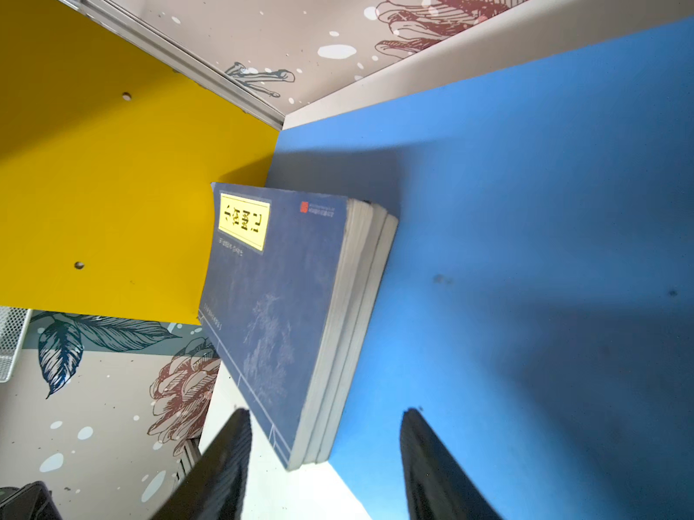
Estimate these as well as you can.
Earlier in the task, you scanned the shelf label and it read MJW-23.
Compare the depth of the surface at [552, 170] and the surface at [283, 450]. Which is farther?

The surface at [283, 450].

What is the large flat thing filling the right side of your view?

It is a smooth blue panel.

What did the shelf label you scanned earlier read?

MJW-23

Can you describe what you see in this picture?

A few closed books with a dark blue cover rest against blue and yellow panels, with floral-patterned wallpaper behind and two dark gripper fingers at the bottom.

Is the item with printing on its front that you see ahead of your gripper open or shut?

It is shut.

